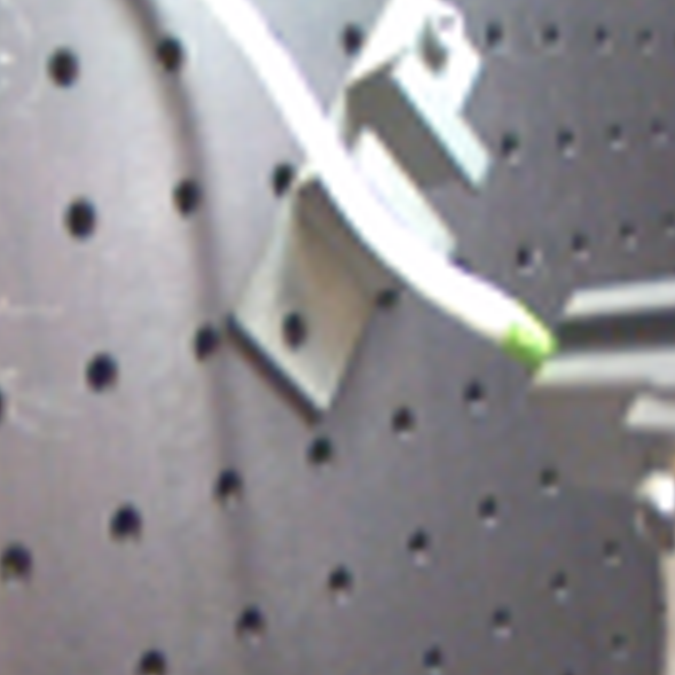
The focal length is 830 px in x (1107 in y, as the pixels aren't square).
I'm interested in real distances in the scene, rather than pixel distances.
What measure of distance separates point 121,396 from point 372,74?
0.075 metres

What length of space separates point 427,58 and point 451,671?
0.123 metres

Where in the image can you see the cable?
(294, 98)

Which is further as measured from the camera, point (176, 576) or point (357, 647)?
point (357, 647)

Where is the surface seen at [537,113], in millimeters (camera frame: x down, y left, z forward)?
(-50, -59, 236)

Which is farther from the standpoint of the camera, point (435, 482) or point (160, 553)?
point (435, 482)

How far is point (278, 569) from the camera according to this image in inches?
7.38

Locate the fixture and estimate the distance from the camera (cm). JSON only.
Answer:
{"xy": [364, 200], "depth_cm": 15.5}

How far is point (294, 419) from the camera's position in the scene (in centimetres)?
19.1

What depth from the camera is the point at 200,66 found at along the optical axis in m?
0.180

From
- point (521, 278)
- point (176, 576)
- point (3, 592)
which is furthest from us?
point (521, 278)

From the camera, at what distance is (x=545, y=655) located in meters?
0.233

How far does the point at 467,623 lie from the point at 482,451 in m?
0.036

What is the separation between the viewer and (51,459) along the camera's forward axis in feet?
0.526

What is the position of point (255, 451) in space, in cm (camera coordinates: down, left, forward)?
(1.9, 1.9, 18.5)

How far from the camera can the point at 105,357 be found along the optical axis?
0.168m

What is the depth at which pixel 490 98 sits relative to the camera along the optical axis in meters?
0.226

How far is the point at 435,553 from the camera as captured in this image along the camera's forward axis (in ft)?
0.696
